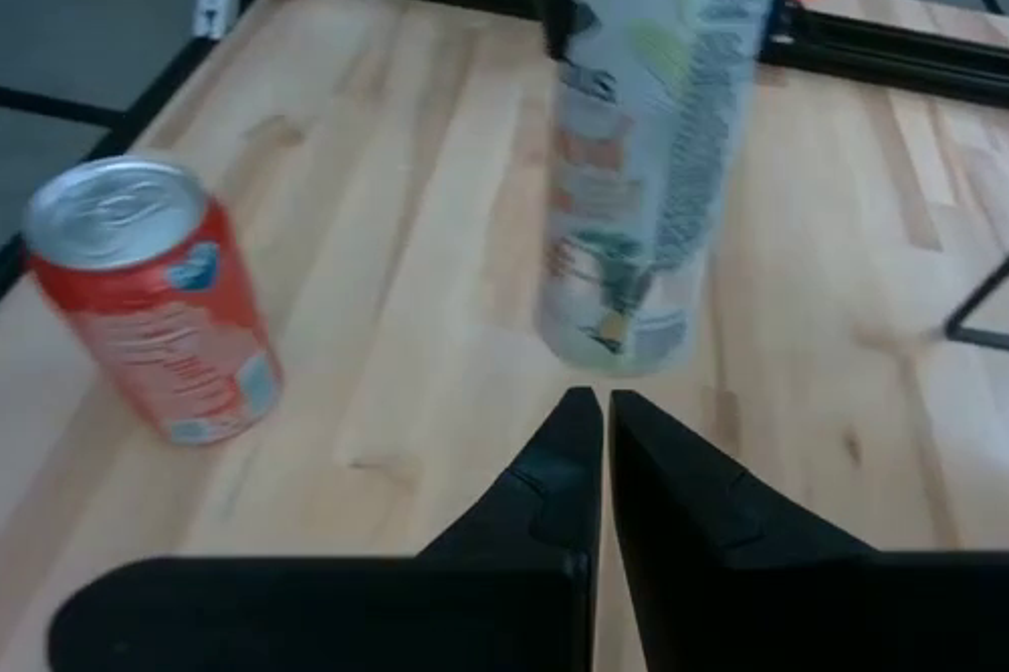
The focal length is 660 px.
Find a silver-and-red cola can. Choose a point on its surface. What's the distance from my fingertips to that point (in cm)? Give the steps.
Where the fingertips would meet: at (618, 423), depth ≈ 10.9 cm
Silver-and-red cola can: at (136, 255), depth ≈ 21.3 cm
Ahead = object depth - fingertip depth = 21.3 - 10.9 = 10.4 cm
Right of the fingertips ≈ -14.7 cm
Down from the fingertips ≈ -3.7 cm
Distance = sqrt(ahead^2 + right^2 + down^2) = sqrt(10.4^2 + (-14.7)^2 + (-3.7)^2) = 18.4 cm
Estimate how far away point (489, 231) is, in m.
0.406
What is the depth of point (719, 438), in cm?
33.6
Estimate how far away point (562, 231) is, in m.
0.217
